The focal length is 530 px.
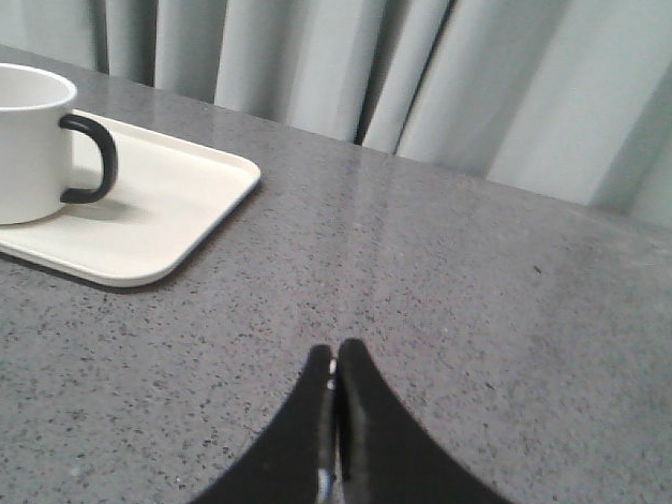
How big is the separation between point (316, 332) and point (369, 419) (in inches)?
10.04

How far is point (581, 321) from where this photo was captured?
0.408 m

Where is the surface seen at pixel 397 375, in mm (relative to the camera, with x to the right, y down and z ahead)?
(36, 74, 318)

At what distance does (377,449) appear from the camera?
73 mm

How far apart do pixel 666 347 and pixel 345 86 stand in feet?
1.361

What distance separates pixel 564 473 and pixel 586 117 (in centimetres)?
42.3

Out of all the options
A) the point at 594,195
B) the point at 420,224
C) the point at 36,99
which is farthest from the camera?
the point at 594,195

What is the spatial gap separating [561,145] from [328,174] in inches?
10.74

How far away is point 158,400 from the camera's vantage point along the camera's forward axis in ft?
0.882

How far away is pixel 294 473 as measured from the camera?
0.068 m

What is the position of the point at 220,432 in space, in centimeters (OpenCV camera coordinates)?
(-5.6, 8.8, 26.0)

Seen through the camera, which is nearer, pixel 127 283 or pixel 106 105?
pixel 127 283

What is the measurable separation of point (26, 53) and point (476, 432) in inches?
27.94

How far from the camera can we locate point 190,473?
9.44 inches

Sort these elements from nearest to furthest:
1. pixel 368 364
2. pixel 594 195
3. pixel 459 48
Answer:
1. pixel 368 364
2. pixel 459 48
3. pixel 594 195

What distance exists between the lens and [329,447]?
77 mm

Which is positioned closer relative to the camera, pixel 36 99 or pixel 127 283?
pixel 127 283

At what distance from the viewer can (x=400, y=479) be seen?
0.216 feet

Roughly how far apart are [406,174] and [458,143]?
0.303ft

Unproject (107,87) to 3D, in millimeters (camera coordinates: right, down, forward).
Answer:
(-274, -197, 631)

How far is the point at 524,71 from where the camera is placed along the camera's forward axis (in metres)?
0.582

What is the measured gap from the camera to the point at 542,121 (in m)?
0.600
